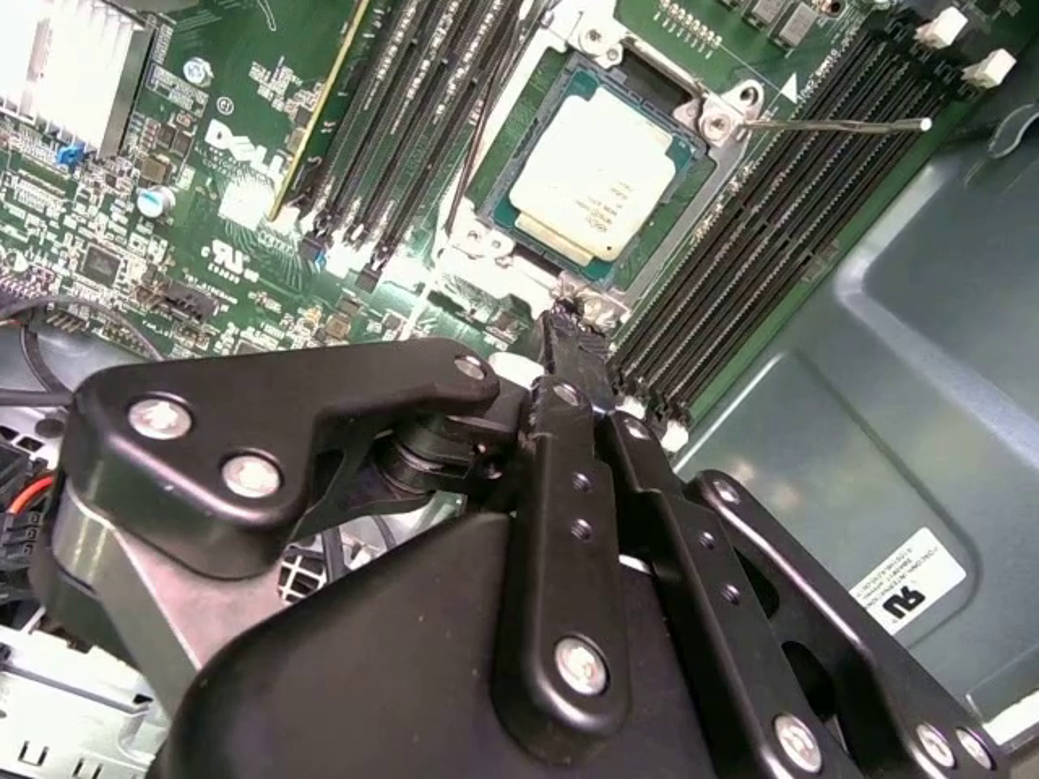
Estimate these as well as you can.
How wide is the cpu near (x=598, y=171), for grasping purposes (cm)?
4.3 cm.

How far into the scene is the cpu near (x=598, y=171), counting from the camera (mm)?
202 mm.

